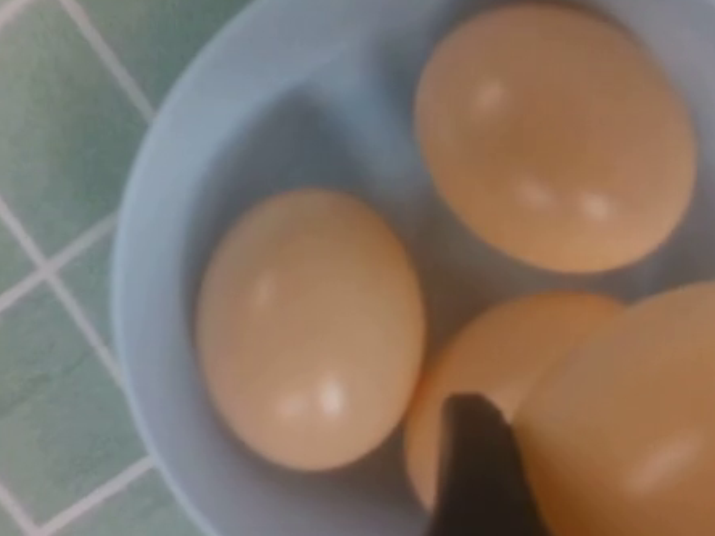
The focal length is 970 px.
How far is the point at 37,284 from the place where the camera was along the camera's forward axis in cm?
22.4

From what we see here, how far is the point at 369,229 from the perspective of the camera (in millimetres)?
187

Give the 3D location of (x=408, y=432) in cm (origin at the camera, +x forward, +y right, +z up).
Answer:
(19.3, 1.0, -3.3)

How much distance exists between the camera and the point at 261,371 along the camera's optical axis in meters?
0.178

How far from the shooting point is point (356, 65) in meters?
0.201

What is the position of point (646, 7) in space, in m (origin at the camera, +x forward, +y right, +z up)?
(0.174, 0.050, 0.046)

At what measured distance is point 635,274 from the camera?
209 millimetres

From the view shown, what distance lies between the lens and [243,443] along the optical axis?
0.192m

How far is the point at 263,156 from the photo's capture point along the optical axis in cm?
20.7

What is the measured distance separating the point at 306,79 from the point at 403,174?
2.9 cm

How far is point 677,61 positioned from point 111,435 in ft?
0.480

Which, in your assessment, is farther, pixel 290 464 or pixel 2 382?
pixel 2 382

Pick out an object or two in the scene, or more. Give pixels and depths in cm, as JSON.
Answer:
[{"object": "egg", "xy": [694, 480], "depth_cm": 9.6}]

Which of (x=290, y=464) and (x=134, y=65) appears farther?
(x=134, y=65)

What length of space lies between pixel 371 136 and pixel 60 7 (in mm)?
75

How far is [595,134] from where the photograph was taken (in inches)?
6.77

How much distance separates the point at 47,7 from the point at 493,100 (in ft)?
0.348

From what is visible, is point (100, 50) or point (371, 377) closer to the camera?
point (371, 377)
